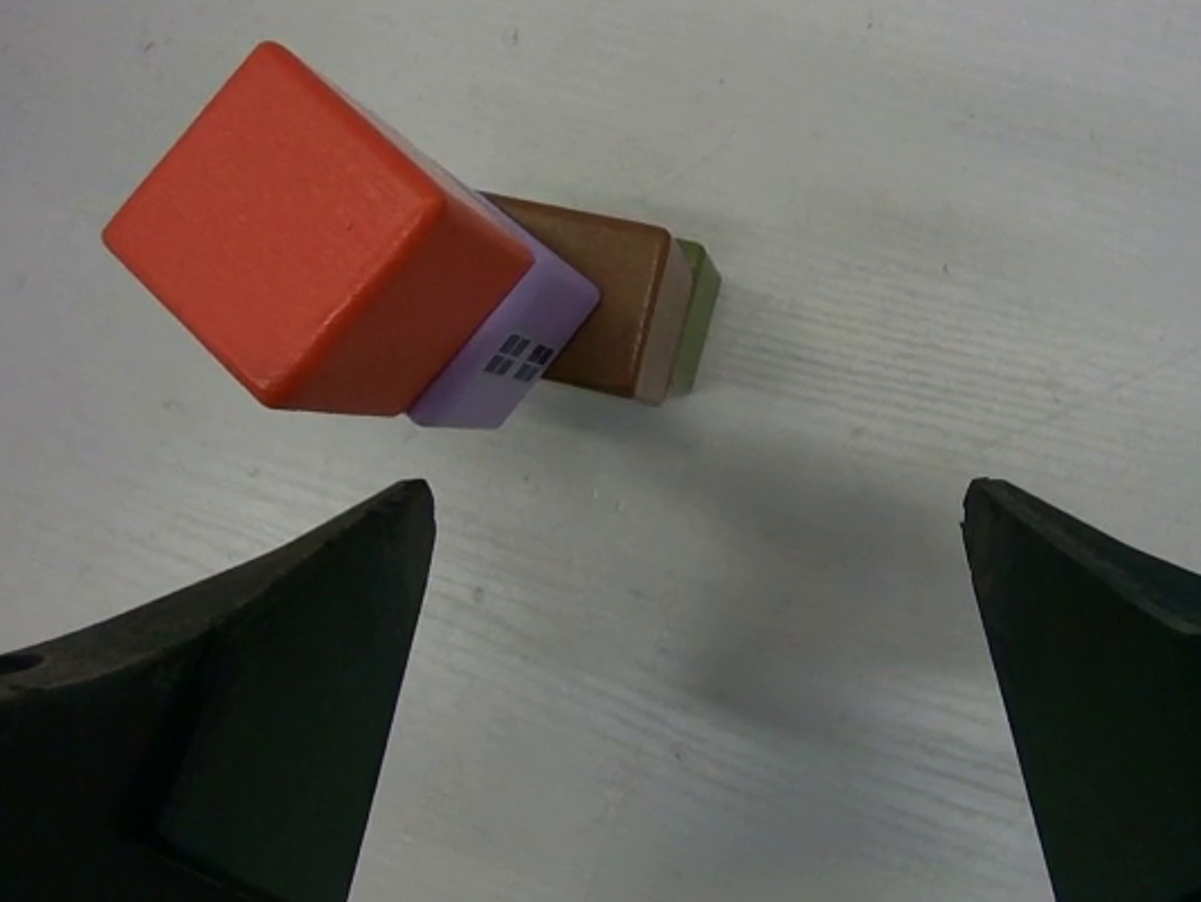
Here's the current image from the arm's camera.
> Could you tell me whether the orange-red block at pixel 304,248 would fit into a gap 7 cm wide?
yes
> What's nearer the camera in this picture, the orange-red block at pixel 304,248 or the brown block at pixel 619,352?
the orange-red block
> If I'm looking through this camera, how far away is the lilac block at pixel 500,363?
approx. 12.8 cm
